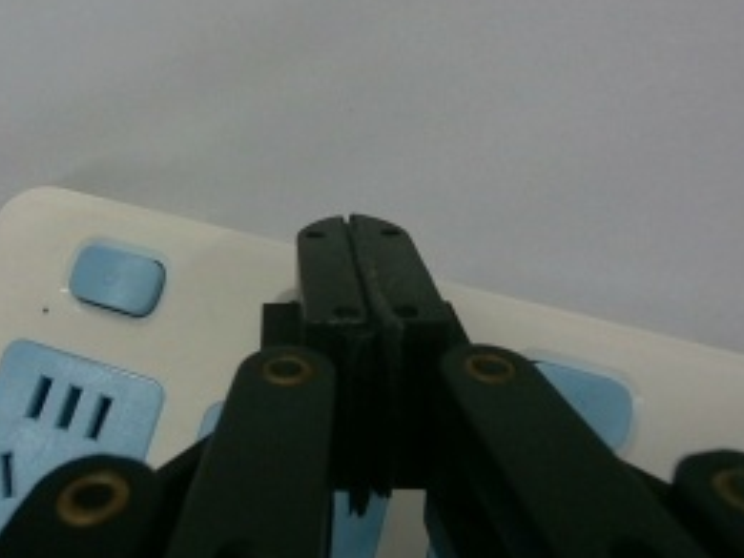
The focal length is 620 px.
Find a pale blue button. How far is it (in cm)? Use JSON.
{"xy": [118, 276], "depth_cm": 12.0}
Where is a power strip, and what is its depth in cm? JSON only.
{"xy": [101, 333], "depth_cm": 11.9}
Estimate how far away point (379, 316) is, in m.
0.078
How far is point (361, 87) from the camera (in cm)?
16.2
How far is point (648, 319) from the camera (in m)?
0.135
